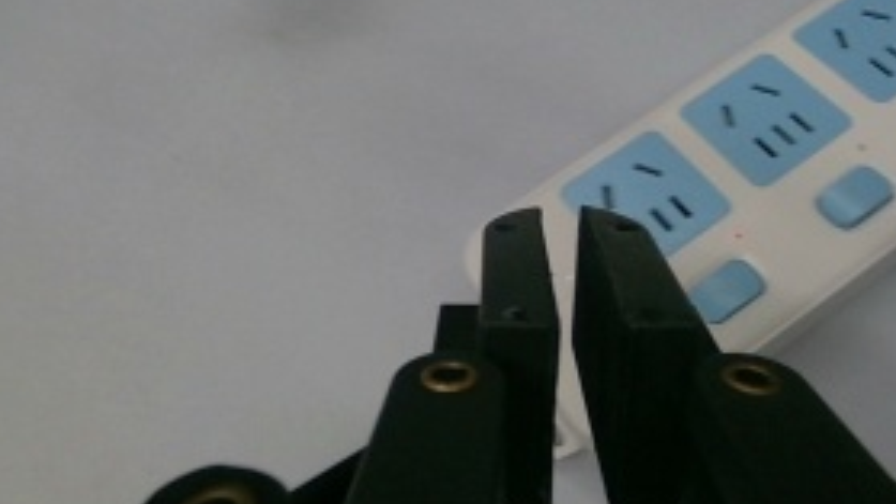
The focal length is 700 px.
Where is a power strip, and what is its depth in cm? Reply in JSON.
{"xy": [817, 155], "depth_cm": 18.4}
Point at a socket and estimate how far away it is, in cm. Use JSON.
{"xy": [765, 117], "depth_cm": 19.3}
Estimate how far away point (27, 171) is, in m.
0.28
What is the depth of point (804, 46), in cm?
20.1
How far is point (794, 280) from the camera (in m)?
0.17
